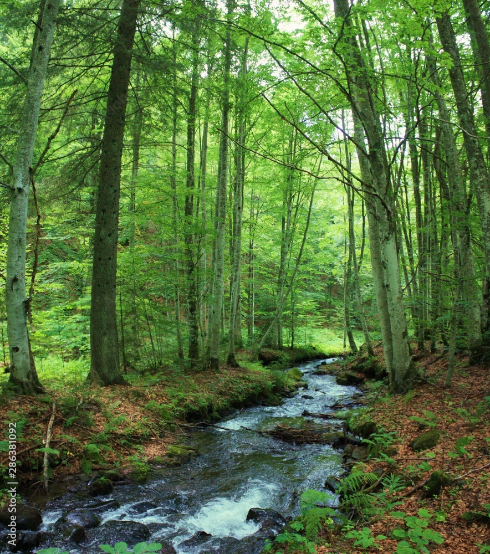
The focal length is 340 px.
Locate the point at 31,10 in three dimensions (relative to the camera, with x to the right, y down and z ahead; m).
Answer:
(-4.17, -5.21, 6.67)

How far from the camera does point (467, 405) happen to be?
5434mm

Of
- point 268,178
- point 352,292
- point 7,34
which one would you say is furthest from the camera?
point 352,292

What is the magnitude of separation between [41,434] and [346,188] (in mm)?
14077

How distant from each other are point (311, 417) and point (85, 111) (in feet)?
31.0

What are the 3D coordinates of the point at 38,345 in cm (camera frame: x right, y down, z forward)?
(-652, 218, 1080)

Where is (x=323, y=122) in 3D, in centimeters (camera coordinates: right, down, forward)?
(247, -485, 1074)

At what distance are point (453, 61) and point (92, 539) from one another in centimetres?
902

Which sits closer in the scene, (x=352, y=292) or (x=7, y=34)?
(x=7, y=34)

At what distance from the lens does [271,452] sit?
638cm

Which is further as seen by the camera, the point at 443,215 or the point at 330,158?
the point at 443,215

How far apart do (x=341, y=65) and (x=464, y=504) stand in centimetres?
743

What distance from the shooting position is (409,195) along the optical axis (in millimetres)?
19766

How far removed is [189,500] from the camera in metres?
4.59

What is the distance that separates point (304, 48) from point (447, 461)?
582 centimetres

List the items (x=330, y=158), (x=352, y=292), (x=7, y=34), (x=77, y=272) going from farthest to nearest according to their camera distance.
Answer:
(x=352, y=292)
(x=77, y=272)
(x=7, y=34)
(x=330, y=158)

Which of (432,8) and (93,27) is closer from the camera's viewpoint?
(432,8)

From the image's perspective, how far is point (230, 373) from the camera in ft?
34.6

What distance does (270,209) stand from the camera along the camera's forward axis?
17.2 meters

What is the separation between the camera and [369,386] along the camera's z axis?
10.9 meters

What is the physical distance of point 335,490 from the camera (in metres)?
4.79

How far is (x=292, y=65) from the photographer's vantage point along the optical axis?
5633 millimetres

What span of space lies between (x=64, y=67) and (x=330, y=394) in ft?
37.2
